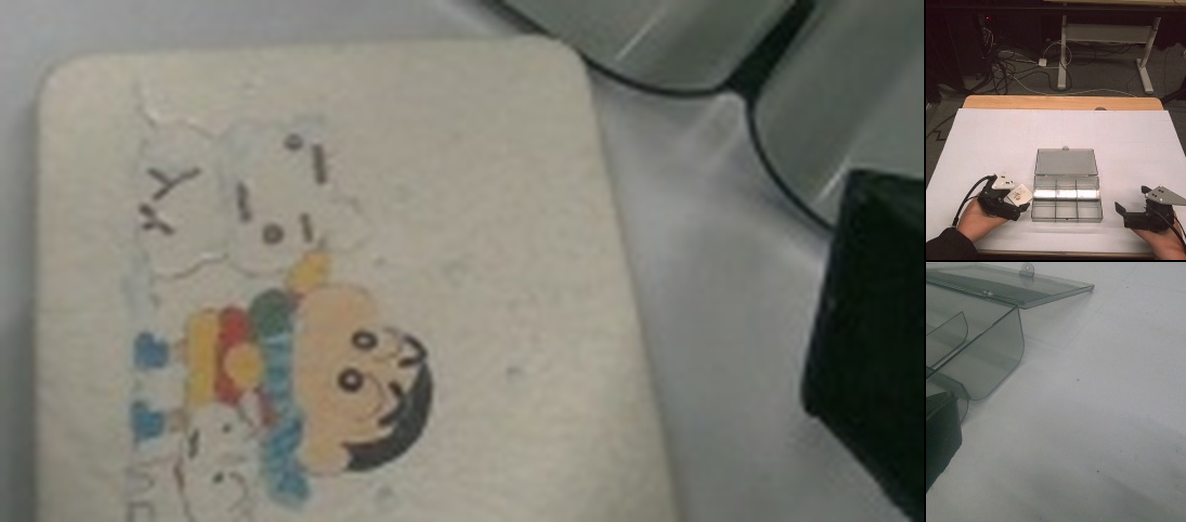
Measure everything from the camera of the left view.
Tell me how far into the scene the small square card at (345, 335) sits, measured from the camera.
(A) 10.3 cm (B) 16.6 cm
A

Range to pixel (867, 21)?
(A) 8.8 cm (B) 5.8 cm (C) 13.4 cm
C

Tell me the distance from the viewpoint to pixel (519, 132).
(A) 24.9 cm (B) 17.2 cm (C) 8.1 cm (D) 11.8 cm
D

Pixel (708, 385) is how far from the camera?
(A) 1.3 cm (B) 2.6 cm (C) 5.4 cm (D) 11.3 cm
D

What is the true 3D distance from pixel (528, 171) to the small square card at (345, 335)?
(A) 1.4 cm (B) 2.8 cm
B

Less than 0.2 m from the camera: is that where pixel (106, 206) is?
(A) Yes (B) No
A

